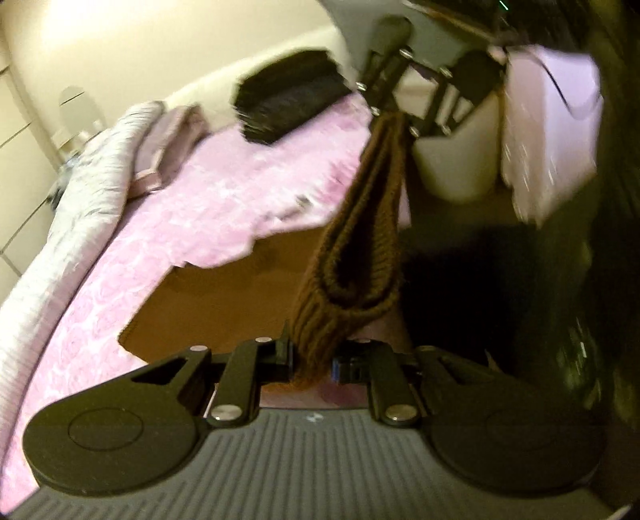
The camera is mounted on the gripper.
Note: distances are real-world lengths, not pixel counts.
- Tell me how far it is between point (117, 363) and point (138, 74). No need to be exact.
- 153 centimeters
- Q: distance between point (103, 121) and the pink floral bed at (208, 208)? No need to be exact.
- 145 centimeters
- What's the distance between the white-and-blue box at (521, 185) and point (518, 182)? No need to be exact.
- Can't see any white-and-blue box
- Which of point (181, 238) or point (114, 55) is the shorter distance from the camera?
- Point (181, 238)
